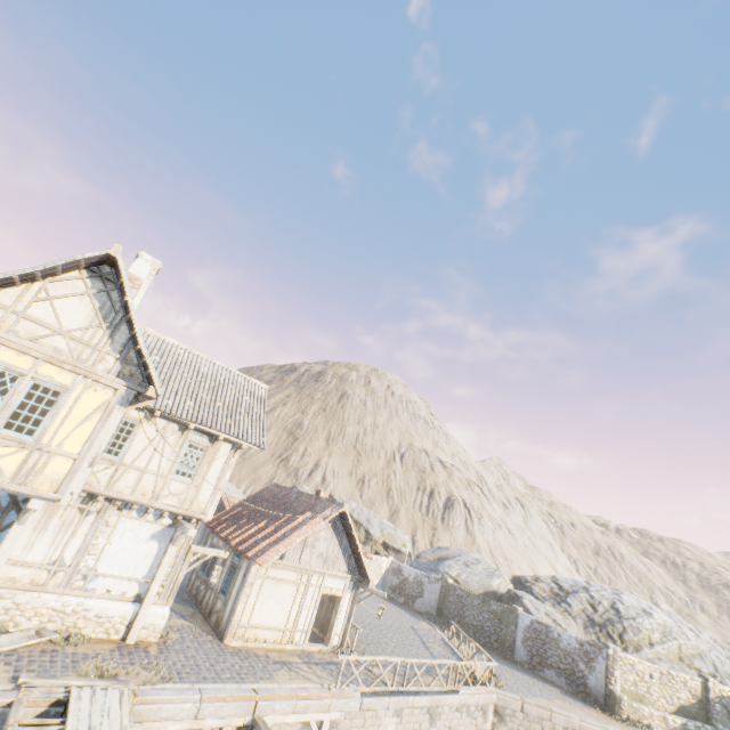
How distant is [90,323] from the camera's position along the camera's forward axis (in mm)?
9461

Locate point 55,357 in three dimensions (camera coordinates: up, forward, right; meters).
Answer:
(0.18, 8.89, -7.54)

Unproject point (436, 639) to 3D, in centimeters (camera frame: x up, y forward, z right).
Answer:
(-1821, 2423, 473)

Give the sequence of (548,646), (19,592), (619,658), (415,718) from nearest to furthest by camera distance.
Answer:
1. (19,592)
2. (415,718)
3. (619,658)
4. (548,646)

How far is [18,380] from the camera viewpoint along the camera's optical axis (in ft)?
27.9

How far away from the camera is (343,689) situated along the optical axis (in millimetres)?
12898

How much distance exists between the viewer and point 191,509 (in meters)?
13.2

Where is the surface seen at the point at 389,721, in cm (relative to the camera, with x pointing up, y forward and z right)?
(-1350, 1383, 93)

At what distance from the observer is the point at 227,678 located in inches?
456

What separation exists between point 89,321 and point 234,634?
12.6 m

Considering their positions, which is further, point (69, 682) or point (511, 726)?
point (511, 726)

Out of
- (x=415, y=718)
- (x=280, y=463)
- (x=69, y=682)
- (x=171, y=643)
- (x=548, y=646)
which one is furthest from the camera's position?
(x=280, y=463)

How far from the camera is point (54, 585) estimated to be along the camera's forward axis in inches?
439

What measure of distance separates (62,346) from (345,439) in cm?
6772

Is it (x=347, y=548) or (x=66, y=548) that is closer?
(x=66, y=548)

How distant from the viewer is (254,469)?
60781 mm

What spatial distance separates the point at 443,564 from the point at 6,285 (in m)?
37.3

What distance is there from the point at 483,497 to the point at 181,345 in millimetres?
72699

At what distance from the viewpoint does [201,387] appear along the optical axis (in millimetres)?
14719

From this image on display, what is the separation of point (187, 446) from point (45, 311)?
634 cm

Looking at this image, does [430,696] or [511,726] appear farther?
[511,726]

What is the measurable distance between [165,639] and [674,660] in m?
35.0

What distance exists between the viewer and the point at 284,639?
15266 millimetres
